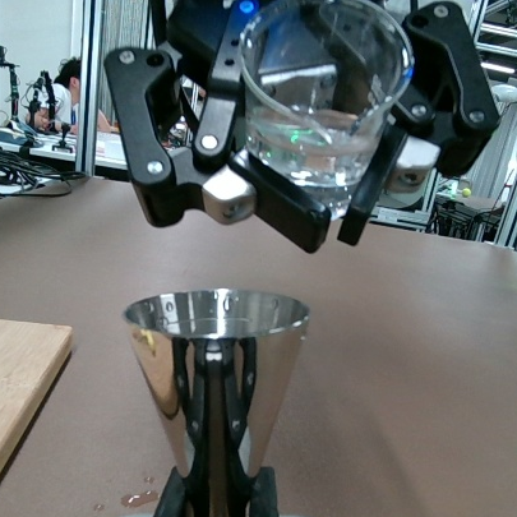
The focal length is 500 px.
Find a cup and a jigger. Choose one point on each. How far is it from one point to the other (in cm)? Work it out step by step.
Cup: pixel (327, 60), depth ~ 18.7 cm
Jigger: pixel (216, 349), depth ~ 11.1 cm
Offset across the image ~ 11.0 cm
Depth offset = 18.7 - 11.1 = 7.6 cm
Total distance = sqrt(offset across the image**2 + depth offset**2) = sqrt(11.0**2 + 7.6**2) = 13.4 cm
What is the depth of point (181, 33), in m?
0.202
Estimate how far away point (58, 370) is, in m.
0.339
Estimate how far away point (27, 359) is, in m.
0.320
